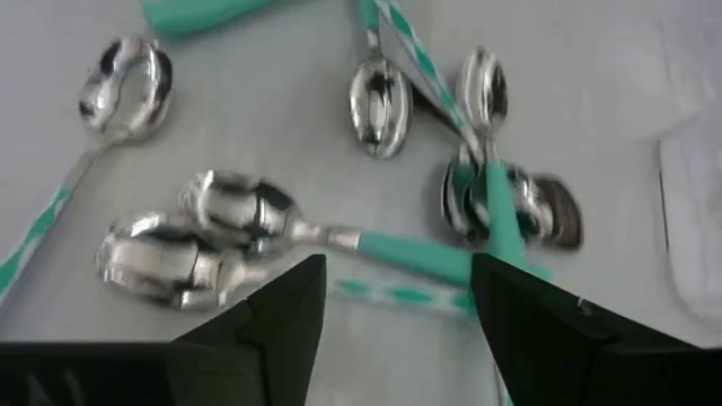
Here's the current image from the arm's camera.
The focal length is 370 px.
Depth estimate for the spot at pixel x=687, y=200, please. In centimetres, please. Around 26.0 cm
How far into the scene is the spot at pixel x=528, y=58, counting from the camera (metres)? Around 0.265 m
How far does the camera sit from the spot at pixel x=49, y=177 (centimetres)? Around 16.3 cm
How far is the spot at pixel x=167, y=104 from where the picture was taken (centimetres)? Around 17.8 cm
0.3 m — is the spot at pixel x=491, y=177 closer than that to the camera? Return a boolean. True
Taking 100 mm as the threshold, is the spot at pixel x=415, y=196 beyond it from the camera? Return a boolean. True
